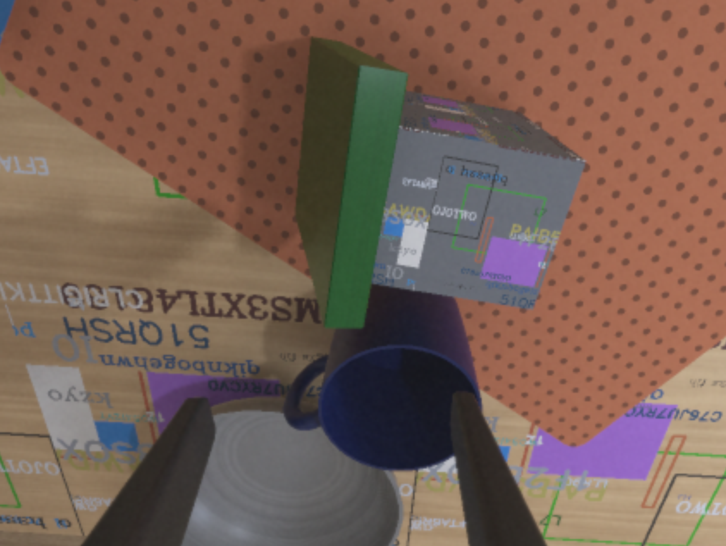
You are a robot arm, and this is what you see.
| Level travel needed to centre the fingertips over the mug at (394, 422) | 10.2 cm |
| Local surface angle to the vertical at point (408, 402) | 2° |
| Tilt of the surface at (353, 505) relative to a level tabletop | 37° |
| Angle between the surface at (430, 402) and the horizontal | 89° |
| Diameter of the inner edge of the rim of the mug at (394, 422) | 8.0 cm |
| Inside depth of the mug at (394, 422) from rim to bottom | 8.5 cm |
